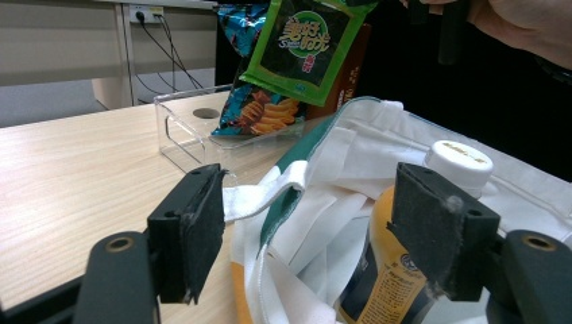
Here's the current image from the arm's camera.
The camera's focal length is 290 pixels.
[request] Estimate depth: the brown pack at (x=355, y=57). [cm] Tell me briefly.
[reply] The distance from the camera to the brown pack at (x=355, y=57) is 40.3cm.
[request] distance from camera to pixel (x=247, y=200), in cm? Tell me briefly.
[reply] The camera is separated from pixel (x=247, y=200) by 18.8cm.
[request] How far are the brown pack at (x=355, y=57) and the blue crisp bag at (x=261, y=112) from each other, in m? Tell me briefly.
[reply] The brown pack at (x=355, y=57) and the blue crisp bag at (x=261, y=112) are 0.153m apart.
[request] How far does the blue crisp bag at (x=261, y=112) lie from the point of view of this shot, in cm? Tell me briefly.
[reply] The blue crisp bag at (x=261, y=112) is at a depth of 42.7cm.
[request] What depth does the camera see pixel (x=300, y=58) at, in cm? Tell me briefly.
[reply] Pixel (x=300, y=58) is at a depth of 35.2cm.
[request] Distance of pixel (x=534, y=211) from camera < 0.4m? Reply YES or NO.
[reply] YES.
